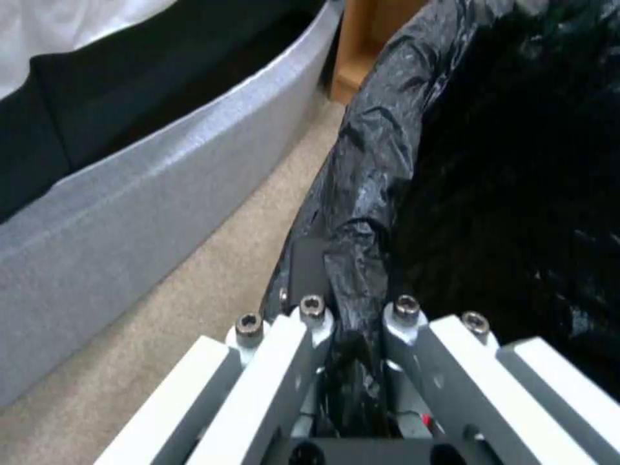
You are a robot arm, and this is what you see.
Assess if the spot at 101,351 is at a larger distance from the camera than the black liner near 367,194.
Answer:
yep
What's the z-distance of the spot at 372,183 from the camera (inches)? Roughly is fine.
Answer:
5 in or so.
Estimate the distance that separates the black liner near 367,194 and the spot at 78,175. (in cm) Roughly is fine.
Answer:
The distance is about 37 cm.
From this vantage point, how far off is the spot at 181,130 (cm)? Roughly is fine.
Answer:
44 cm, roughly.
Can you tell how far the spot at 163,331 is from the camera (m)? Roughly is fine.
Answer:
That's 0.47 m.
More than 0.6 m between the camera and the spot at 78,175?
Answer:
nope
